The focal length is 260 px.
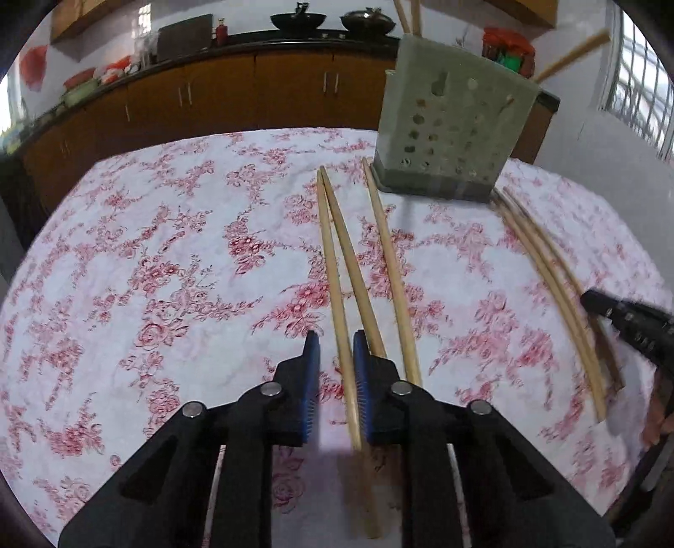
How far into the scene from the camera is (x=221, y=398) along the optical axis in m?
0.106

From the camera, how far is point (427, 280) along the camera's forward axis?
16.3 cm

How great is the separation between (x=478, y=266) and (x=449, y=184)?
9.2cm

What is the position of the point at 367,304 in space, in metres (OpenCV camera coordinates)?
(0.018, 0.017, 0.148)

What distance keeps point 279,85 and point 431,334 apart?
1339 millimetres

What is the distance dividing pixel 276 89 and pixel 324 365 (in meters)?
1.346

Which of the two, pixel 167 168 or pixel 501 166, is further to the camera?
pixel 167 168

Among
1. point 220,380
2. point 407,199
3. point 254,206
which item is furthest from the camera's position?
point 407,199

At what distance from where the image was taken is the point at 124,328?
0.119 metres

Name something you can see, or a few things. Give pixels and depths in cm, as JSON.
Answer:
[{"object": "pale green perforated utensil holder", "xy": [453, 131], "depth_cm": 17.8}]

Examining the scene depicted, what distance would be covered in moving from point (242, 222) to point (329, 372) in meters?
0.127

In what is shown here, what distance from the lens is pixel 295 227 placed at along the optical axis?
0.607 ft

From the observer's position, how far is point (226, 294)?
0.471 feet

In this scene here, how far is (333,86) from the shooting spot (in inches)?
41.40

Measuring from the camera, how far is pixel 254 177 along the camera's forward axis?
22.7 cm

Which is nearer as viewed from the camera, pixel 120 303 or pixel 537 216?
pixel 120 303

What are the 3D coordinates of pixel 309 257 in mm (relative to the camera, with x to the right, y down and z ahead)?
(-17, -10, 167)

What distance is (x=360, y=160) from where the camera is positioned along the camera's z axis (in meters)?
0.263
